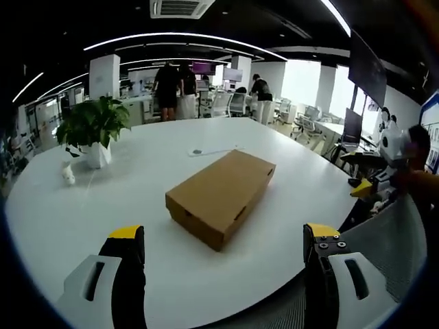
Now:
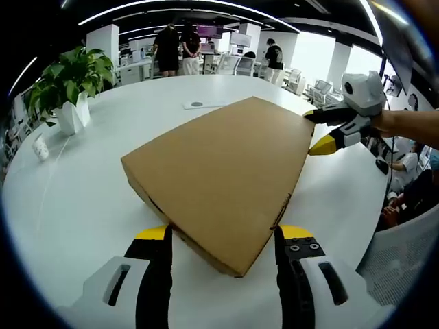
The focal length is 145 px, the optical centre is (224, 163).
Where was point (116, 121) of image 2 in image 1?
[137, 162]
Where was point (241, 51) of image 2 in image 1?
[234, 86]
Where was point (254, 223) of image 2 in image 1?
[225, 217]
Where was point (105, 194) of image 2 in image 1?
[142, 213]
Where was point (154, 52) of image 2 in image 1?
[154, 88]
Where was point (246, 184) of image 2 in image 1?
[223, 203]
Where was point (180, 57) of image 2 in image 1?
[177, 93]
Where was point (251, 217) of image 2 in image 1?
[224, 215]
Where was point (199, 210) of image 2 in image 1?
[204, 212]
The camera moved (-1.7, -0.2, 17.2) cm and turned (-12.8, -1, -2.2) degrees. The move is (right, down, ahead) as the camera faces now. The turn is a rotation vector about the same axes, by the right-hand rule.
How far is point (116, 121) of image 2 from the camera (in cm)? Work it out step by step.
Same point in image 1: (137, 162)
Lens distortion: too large to triangulate
Depth ≈ 34.8 cm
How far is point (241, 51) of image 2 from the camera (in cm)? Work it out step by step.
Same point in image 1: (234, 86)
Lens distortion: too large to triangulate
Depth ≈ 305.8 cm
